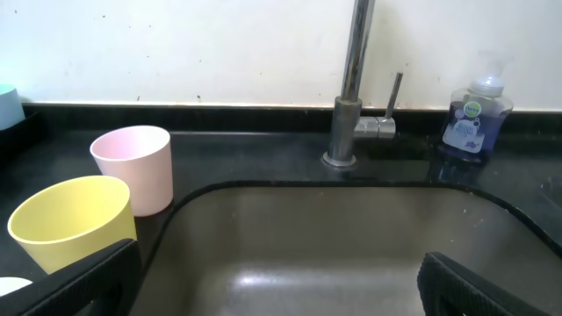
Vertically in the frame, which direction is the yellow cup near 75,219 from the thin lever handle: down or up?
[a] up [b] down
[b] down
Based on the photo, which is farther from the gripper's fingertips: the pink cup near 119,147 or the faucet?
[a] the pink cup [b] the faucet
[b] the faucet
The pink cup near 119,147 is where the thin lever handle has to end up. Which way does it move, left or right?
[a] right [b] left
[b] left
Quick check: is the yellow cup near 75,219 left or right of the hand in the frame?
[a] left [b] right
[a] left
